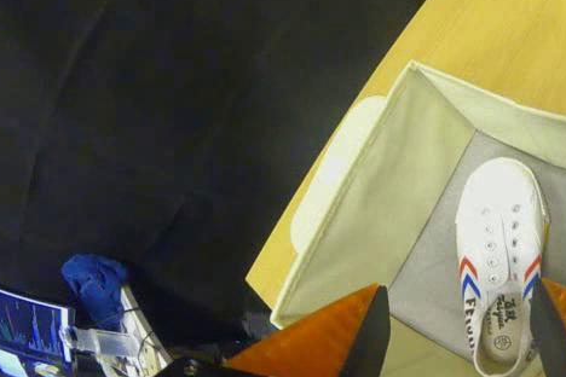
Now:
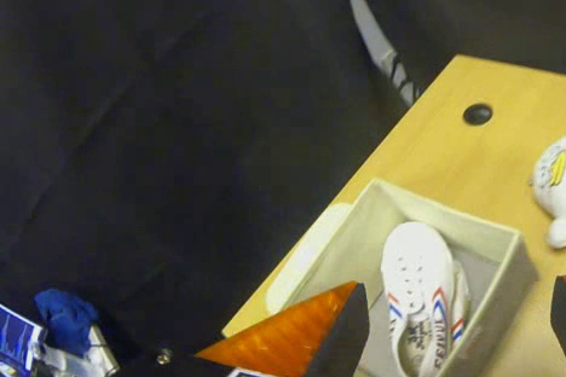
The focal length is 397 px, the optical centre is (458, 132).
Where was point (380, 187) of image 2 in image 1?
[420, 73]
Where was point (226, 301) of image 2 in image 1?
[260, 222]
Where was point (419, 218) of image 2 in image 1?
[481, 121]
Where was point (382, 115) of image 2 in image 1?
out of view
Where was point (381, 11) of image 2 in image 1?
out of view
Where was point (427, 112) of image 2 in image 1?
out of view
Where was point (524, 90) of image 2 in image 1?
out of view
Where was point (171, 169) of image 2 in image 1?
[173, 87]
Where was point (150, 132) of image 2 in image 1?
[142, 50]
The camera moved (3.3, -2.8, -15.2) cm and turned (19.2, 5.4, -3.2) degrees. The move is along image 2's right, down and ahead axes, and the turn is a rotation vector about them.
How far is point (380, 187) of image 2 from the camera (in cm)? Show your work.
Match in image 1: (420, 73)
Lens distortion: too large to triangulate
Depth ≈ 46.4 cm
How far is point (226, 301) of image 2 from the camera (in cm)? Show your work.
Match in image 1: (260, 222)
Lens distortion: too large to triangulate
Depth ≈ 93.1 cm
